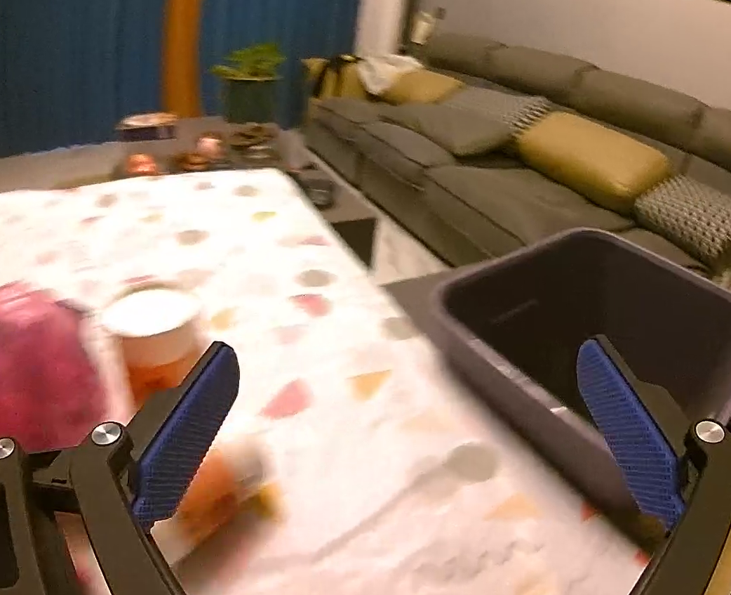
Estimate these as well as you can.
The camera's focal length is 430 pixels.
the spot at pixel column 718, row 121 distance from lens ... 44.6 inches.
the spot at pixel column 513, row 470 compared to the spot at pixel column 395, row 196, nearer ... The spot at pixel column 513, row 470.
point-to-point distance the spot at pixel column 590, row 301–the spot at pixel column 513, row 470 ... 9.7 inches.
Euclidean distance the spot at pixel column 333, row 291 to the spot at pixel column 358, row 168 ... 73.7 inches.
